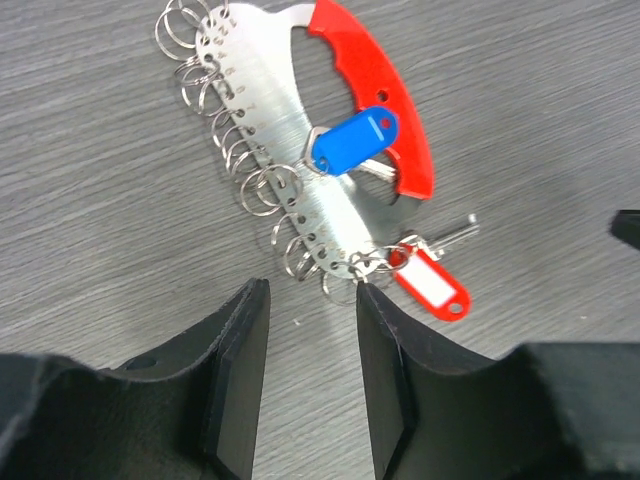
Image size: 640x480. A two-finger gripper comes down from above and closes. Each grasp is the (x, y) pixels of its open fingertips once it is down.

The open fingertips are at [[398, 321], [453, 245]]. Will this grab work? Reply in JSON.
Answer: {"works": true}

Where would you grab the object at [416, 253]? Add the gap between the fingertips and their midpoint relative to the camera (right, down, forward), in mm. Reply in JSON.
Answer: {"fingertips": [[413, 347], [457, 233]], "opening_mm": 67, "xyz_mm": [62, 26, 213]}

